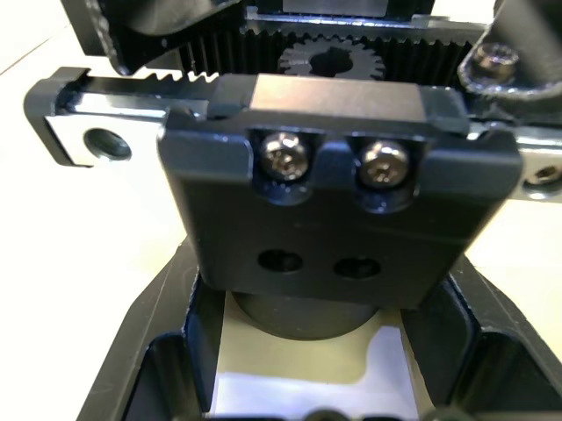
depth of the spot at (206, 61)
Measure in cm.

6.7 centimetres

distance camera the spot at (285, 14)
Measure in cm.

7.0 centimetres

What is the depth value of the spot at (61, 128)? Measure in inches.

2.3 inches

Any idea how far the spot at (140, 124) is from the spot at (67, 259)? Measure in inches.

2.6 inches

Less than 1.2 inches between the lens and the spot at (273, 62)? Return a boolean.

false

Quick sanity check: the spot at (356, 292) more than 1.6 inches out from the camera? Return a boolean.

true

